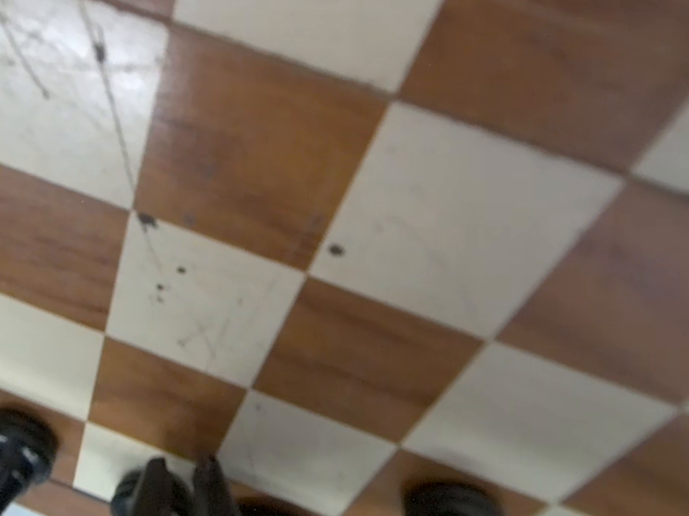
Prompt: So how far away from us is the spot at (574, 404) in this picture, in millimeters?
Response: Depth: 86mm.

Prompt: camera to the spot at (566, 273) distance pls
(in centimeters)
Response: About 7.2cm.

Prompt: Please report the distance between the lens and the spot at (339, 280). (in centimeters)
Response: 7.3cm from the camera.

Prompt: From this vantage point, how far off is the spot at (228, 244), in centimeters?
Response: Depth: 6.9cm.

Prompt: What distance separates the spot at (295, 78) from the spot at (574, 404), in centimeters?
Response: About 5.9cm apart.

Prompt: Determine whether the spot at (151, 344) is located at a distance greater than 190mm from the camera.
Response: no

